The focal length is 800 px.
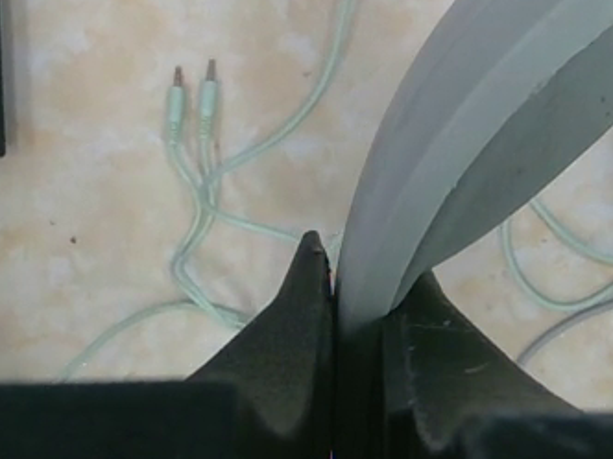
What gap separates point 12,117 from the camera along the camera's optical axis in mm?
457

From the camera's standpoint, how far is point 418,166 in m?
0.09

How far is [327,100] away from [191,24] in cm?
9.0

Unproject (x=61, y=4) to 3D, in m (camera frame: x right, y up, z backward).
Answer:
(-0.140, 0.130, -0.459)

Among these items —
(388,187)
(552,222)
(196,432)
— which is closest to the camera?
(196,432)

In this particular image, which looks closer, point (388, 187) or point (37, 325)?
point (388, 187)

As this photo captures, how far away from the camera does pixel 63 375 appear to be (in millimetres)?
446

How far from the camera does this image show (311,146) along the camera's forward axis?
17.46 inches

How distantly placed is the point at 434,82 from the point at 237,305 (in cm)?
35.3

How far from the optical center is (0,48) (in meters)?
0.44

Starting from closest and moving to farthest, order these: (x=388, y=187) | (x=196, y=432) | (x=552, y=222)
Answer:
(x=196, y=432), (x=388, y=187), (x=552, y=222)

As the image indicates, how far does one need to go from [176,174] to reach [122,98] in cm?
5.4

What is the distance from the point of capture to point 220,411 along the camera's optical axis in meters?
0.04

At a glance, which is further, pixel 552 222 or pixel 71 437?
pixel 552 222

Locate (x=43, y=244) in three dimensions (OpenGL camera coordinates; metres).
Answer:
(-0.143, -0.007, -0.450)

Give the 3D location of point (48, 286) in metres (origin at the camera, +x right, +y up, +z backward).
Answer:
(-0.138, -0.030, -0.448)

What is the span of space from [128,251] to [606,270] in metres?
0.26

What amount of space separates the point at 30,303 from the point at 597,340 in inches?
12.04

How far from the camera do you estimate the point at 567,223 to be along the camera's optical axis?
0.43 metres

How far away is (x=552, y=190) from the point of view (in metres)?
0.43

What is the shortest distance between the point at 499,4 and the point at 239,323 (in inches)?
14.23

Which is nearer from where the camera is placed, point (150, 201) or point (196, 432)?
point (196, 432)

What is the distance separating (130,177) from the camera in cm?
44.9
